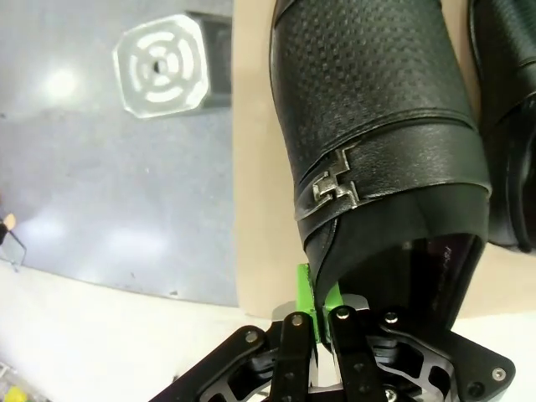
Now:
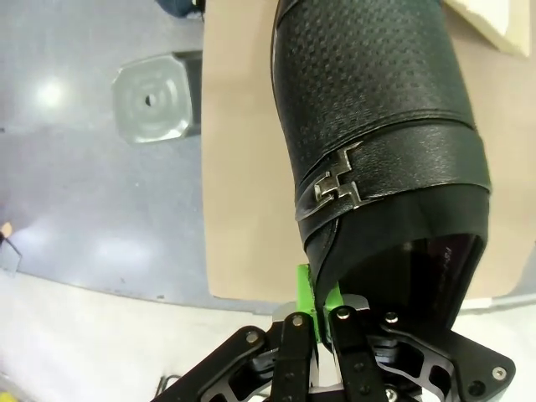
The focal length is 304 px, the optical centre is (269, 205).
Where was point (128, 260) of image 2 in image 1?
[138, 254]
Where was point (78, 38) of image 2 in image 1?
[81, 13]
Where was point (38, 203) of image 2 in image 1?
[41, 193]
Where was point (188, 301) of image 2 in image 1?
[204, 298]
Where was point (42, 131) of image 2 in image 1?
[43, 114]
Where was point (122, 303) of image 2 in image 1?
[133, 300]
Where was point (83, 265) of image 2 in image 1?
[90, 259]
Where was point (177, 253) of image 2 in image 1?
[193, 245]
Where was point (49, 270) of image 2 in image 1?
[55, 265]
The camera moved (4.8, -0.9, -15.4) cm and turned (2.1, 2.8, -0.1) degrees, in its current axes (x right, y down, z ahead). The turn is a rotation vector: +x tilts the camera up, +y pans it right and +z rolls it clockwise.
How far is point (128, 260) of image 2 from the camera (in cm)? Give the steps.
Match in image 1: (138, 254)
Lens distortion: too large to triangulate
Depth by eye ≈ 155.9 cm
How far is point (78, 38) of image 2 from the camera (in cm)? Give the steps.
Match in image 1: (81, 13)
Lens distortion: too large to triangulate
Depth by eye ≈ 108.7 cm
